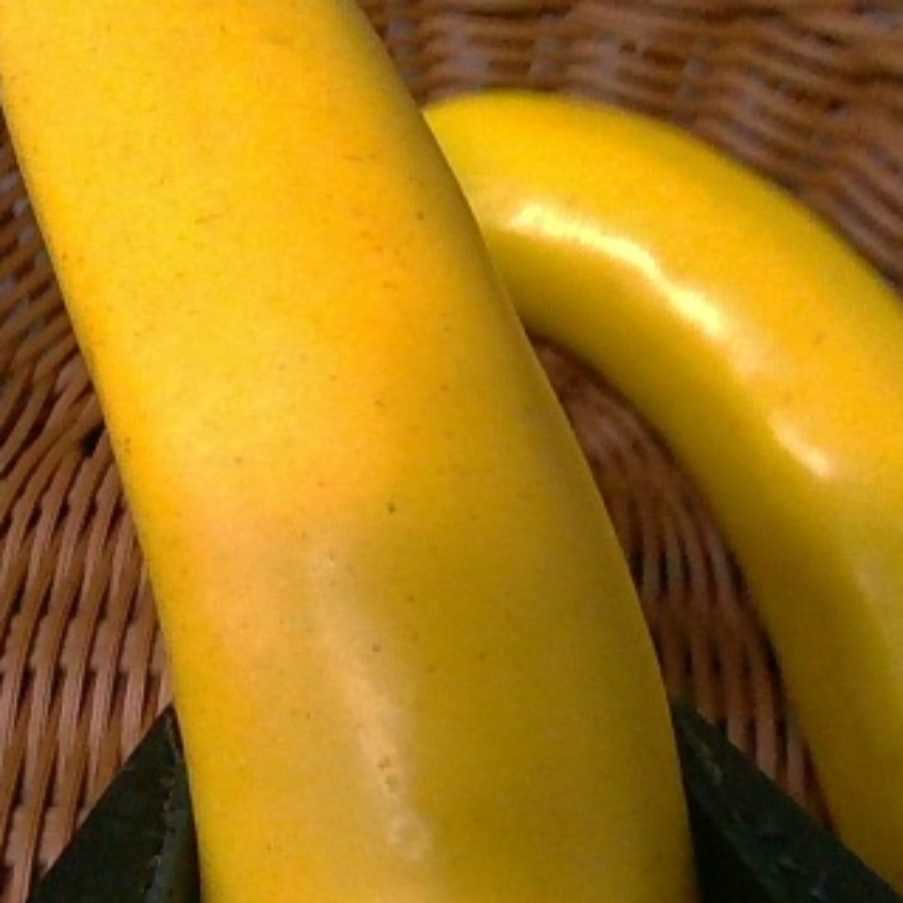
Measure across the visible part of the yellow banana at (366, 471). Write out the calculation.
Physical size ≈ 3.4 cm
Opposite edges: (136, 518), (567, 431)
Size in pixels = √((567 − 136)² + (518 − 431)²) = 440 px
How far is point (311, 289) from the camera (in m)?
0.081
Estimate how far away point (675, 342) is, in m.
0.177
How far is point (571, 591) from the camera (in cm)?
7.9
